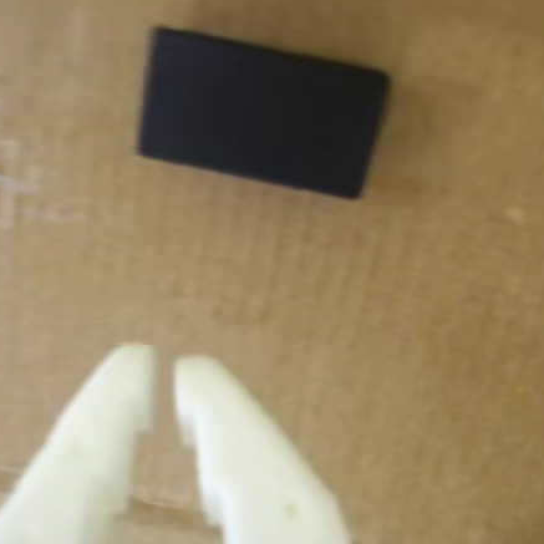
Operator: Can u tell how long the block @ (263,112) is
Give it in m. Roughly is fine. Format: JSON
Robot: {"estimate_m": 0.03}
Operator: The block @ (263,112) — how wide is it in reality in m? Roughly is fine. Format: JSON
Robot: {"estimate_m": 0.02}
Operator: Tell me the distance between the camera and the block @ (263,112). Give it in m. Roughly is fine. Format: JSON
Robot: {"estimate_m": 0.16}
